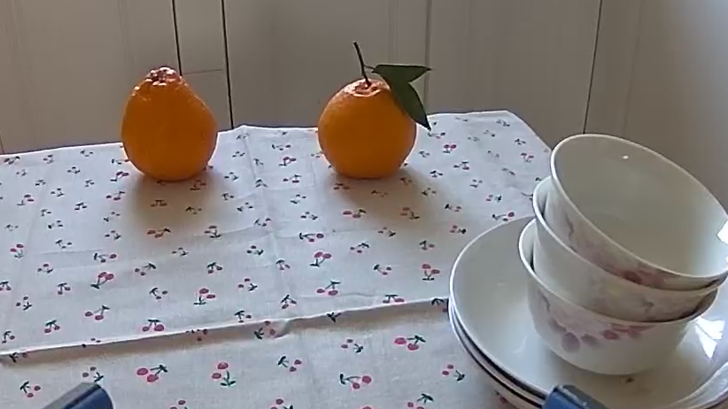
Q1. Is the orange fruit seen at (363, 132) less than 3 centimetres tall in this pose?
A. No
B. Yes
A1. A

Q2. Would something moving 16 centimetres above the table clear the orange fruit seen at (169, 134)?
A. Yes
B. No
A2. A

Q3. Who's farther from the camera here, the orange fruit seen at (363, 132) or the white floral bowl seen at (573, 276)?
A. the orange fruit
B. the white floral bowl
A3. A

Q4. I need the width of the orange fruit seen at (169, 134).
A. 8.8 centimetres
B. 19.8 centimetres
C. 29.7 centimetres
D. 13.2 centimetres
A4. A

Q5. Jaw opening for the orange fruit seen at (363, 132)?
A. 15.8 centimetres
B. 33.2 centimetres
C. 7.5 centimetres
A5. C

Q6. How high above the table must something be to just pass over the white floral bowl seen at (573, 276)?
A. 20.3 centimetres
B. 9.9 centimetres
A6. B

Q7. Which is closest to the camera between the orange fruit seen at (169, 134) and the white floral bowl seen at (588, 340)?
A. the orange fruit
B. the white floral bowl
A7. B

